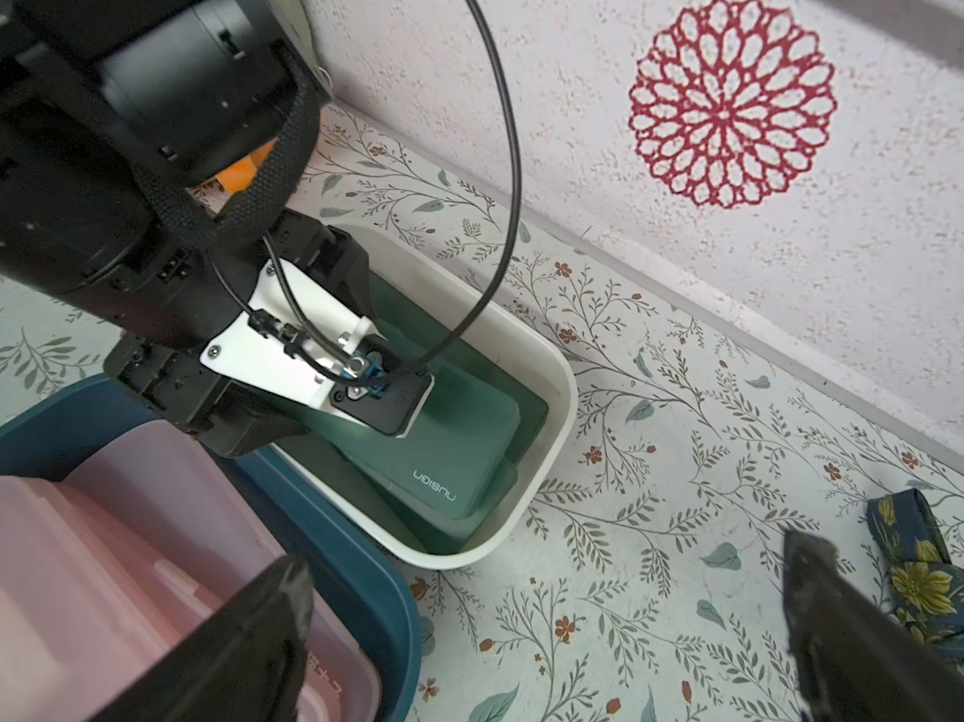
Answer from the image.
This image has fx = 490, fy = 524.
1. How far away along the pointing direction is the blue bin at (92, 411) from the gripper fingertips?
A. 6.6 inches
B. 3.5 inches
A
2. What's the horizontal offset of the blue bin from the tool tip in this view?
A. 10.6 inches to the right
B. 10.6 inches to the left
B
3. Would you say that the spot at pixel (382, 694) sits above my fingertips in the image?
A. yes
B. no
B
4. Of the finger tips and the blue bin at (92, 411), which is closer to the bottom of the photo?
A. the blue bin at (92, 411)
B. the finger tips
B
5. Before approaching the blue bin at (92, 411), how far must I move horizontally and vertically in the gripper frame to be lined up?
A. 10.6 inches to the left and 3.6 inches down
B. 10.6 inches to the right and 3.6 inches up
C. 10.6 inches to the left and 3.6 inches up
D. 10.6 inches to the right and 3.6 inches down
A
